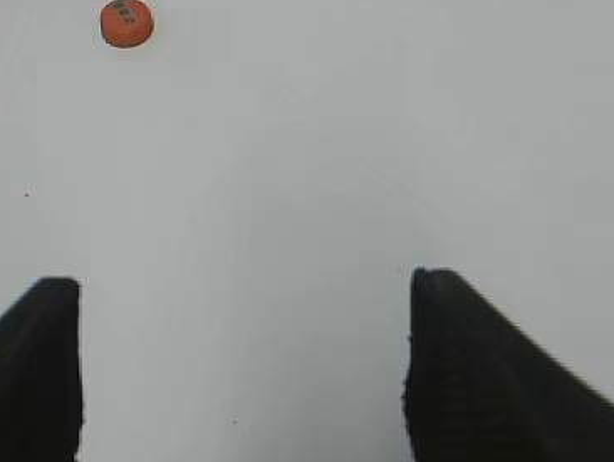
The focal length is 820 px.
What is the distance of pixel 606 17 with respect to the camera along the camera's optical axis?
1.553 feet

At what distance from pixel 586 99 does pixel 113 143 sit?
0.814 feet

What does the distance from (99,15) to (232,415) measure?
250 mm

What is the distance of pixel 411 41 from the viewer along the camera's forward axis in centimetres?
46.0

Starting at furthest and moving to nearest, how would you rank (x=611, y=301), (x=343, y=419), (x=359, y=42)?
(x=359, y=42)
(x=611, y=301)
(x=343, y=419)

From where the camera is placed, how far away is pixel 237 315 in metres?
0.37

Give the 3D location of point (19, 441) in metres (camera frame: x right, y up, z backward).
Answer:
(-0.032, -0.023, -0.091)

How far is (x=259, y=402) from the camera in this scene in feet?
1.14

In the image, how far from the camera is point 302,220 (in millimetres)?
394

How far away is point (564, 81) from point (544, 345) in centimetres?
15.6

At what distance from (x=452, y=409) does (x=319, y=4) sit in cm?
40.2

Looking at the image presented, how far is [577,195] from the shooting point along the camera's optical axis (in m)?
0.41

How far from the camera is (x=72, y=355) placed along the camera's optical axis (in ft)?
0.37

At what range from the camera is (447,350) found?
103 millimetres

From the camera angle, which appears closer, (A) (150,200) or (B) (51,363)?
(B) (51,363)

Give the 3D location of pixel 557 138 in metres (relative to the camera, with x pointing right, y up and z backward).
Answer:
(0.127, 0.047, -0.426)

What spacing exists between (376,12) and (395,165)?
11.0 cm

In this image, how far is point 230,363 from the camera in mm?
354

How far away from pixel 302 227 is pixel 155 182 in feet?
0.25

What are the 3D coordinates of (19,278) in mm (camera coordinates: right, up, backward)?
(-131, -21, -371)

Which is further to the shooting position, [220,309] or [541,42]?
[541,42]

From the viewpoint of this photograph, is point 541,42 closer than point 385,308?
No

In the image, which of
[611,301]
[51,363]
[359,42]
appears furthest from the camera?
[359,42]
